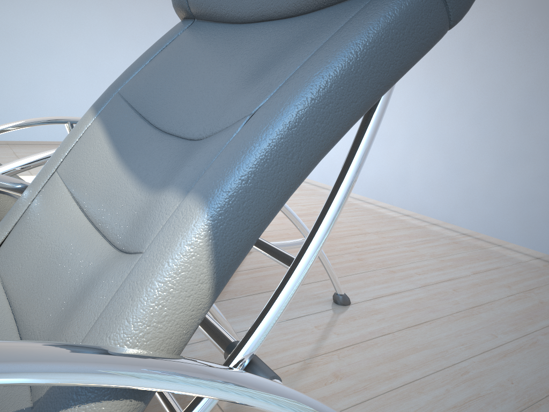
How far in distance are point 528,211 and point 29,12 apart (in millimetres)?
5316

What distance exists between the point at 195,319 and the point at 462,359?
1.41m

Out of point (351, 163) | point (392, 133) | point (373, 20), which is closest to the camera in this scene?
point (373, 20)

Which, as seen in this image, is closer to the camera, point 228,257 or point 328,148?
point 228,257

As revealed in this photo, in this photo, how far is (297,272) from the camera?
0.57m

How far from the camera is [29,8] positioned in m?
5.23

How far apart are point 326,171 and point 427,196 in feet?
3.74

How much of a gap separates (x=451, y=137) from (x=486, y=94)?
1.18 feet

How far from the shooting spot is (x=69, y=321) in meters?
0.57

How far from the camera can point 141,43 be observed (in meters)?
5.99

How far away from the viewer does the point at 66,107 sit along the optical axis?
568 centimetres

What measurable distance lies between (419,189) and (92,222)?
10.0 ft

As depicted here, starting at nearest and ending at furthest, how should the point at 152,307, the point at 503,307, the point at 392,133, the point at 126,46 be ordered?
the point at 152,307 → the point at 503,307 → the point at 392,133 → the point at 126,46

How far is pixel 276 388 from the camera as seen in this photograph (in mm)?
511

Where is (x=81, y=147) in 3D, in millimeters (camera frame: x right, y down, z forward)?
(-374, -114, 919)

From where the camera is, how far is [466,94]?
3157 millimetres

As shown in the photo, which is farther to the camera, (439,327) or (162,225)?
(439,327)

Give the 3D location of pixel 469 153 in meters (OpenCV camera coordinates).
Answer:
(1.30, -0.35, 3.16)

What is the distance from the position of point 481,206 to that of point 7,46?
200 inches

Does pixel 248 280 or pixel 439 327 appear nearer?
pixel 439 327

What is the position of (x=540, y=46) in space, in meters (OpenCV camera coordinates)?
(1.54, -0.92, 2.75)

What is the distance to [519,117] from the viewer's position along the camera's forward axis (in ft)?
9.44

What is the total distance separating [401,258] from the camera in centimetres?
263
